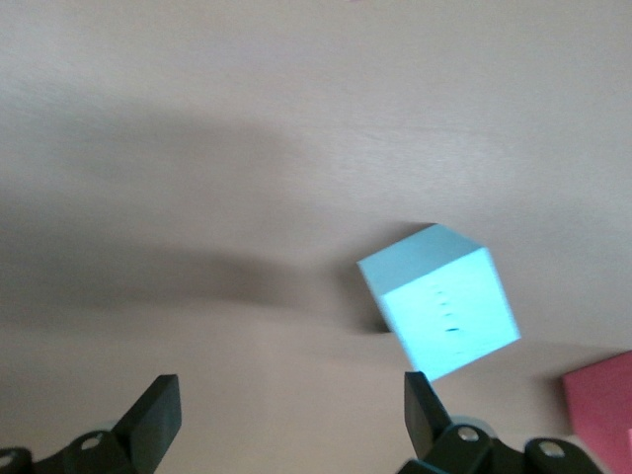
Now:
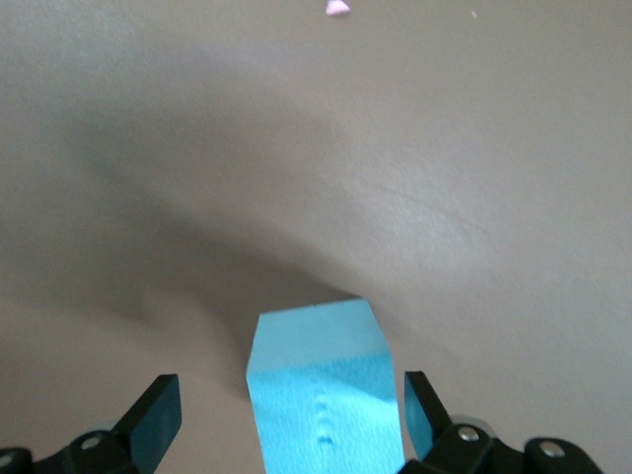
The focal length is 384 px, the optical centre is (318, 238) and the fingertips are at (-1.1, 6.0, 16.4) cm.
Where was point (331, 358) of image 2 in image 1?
[438, 267]
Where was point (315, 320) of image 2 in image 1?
[408, 249]
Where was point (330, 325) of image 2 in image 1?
[422, 248]
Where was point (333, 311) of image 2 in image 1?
[417, 239]
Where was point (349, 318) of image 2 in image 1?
[433, 239]
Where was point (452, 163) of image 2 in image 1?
[478, 91]
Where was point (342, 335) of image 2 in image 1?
[436, 251]
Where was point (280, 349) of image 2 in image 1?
[393, 274]
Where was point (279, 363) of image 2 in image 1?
[400, 282]
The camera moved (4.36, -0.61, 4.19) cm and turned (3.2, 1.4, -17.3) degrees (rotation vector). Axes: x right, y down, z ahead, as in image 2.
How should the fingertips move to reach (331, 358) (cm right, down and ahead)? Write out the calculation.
Same point in image 1: (438, 267)
Lens distortion: small
Corrected for the turn = (438, 267) rotated by (-3.2, -1.4, 17.3) degrees = (412, 321)
Shift in x = 412 - 331 = 81 px
Pixels from centre = 412 - 318 = 94 px
Depth = (focal length × move right - pixels from centre × move ahead) / shift = (384 × 4.36 - 94 × 4.19) / 81 = (1674.24 - 393.86) / 81 = 1280.38 / 81 = 15.8 cm
Right of the camera = (x - centre x) × depth / focal length = (331 - 318) × 15.8 / 384 = 0.5 cm
Down from the camera = (y - centre y) × depth / focal length = (358 - 238) × 15.8 / 384 = 4.9 cm
Offset = (right, down, depth) - fingertips = (0.5, 4.9, 15.8) - (-1.1, 6.0, 16.4) = (1.6, -1.1, -0.6) cm
Is that point where the fingertips would close? maybe
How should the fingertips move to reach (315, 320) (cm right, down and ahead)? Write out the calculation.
Same point in image 1: (408, 249)
Lens distortion: small
Corrected for the turn = (408, 249) rotated by (-3.2, -1.4, 17.3) degrees = (388, 295)
Shift in x = 388 - 315 = 73 px
Pixels from centre = 388 - 318 = 70 px
Depth = (focal length × move right - pixels from centre × move ahead) / shift = (384 × 4.36 - 70 × 4.19) / 73 = (1674.24 - 293.3) / 73 = 1380.94 / 73 = 18.9 cm
Right of the camera = (x - centre x) × depth / focal length = (315 - 318) × 18.9 / 384 = -0.1 cm
Down from the camera = (y - centre y) × depth / focal length = (320 - 238) × 18.9 / 384 = 4.0 cm
Offset = (right, down, depth) - fingertips = (-0.1, 4.0, 18.9) - (-1.1, 6.0, 16.4) = (1.0, -2.0, 2.5) cm
Is that point where the fingertips would close? no
